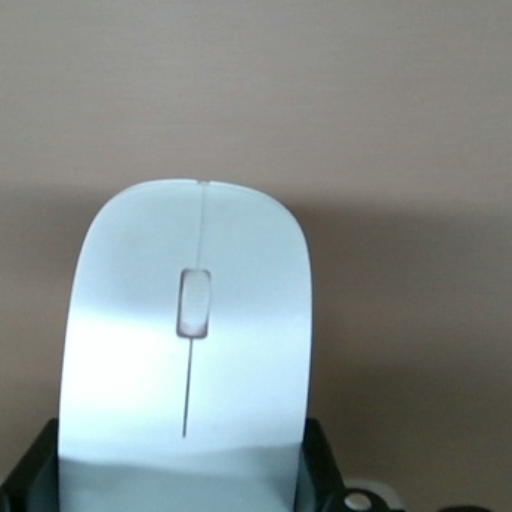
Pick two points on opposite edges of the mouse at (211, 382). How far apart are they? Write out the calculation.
Physical span ≈ 5.8 cm
Edges: (62, 374), (307, 388)
Apparent span = √((307 − 62)² + (388 − 374)²) = 245 px
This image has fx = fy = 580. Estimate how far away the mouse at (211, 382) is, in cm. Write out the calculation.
Distance from the camera = focal length × physical span / apparent span = 580 × 5.8 / 245 = 13.7 cm
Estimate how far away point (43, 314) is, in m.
0.204
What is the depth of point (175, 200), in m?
0.146
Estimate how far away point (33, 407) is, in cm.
21.0
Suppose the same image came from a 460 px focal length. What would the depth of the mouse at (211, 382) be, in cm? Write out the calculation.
Distance from the camera = focal length × physical span / apparent span = 460 × 5.8 / 245 = 10.9 cm
